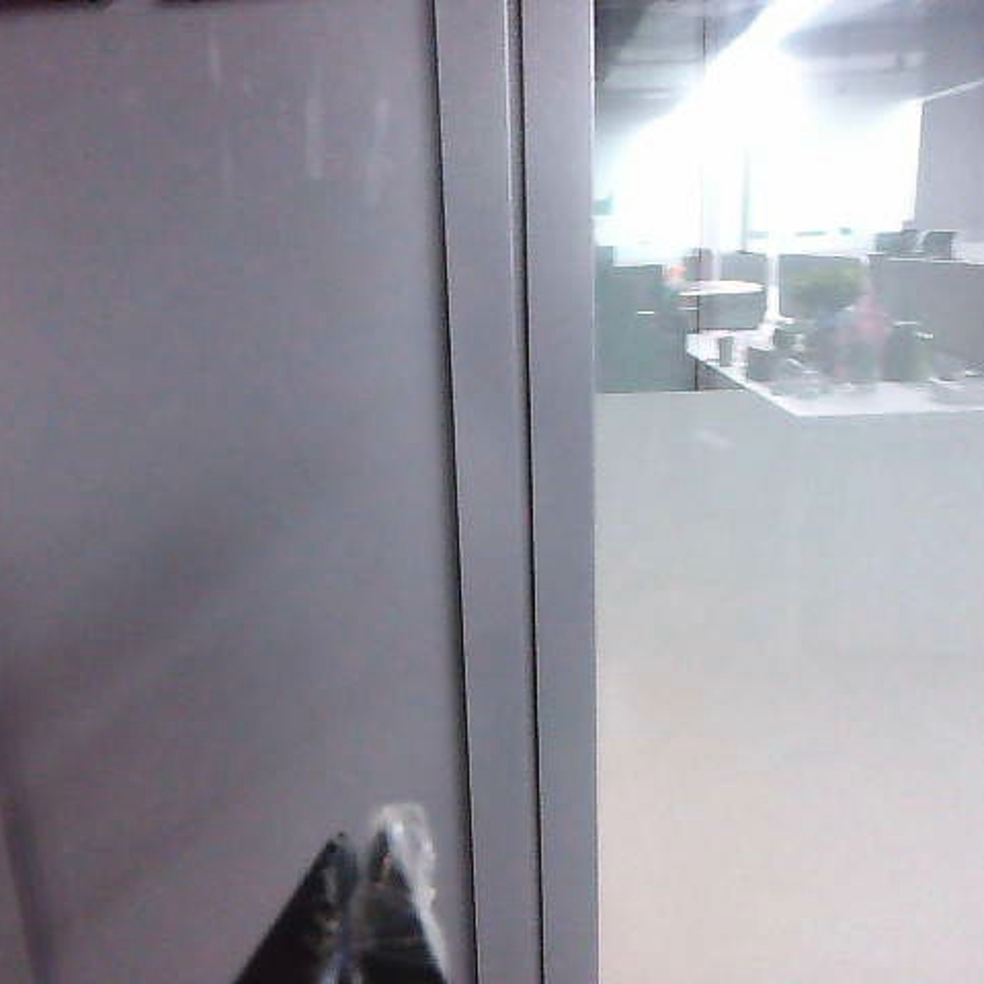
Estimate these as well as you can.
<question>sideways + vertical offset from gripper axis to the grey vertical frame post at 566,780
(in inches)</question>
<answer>right: 2.1 inches; down: 9.3 inches</answer>
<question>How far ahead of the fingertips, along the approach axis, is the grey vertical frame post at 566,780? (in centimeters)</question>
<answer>21.6 centimeters</answer>
